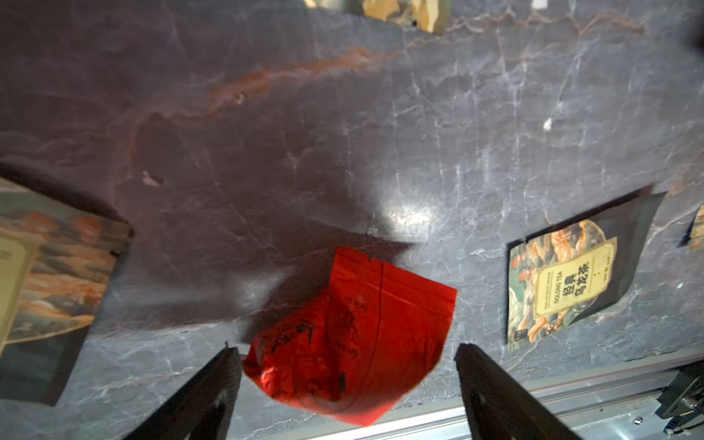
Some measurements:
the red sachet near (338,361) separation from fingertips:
1.5 cm
